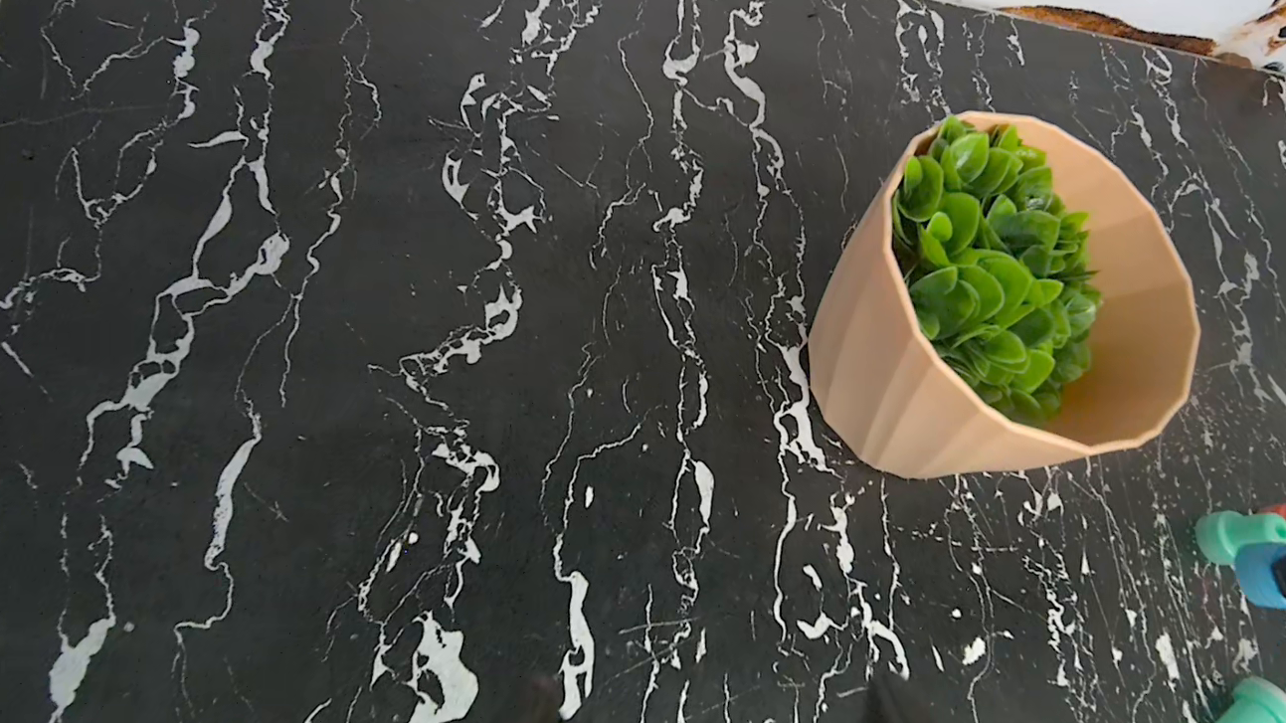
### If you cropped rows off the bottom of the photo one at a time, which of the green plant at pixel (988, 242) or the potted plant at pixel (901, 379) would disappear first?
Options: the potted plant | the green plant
the potted plant

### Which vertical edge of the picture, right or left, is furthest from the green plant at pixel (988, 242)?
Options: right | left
left

